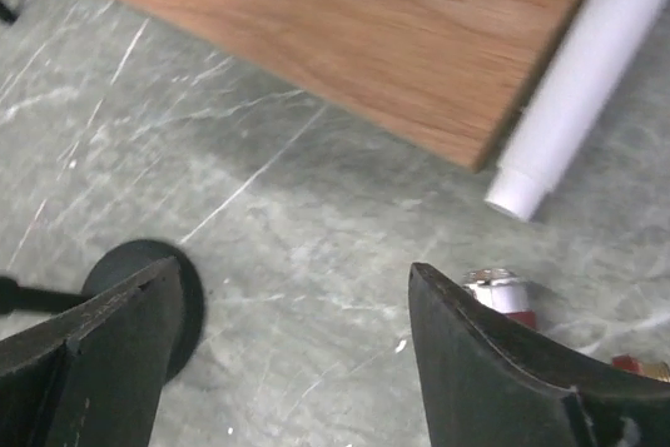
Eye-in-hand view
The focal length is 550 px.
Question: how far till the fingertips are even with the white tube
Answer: 5.9 inches

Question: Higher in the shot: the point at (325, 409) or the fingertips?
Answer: the fingertips

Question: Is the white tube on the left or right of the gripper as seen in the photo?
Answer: right

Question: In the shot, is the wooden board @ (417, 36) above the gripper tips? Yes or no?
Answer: yes

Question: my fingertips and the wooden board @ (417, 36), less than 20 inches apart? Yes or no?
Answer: yes

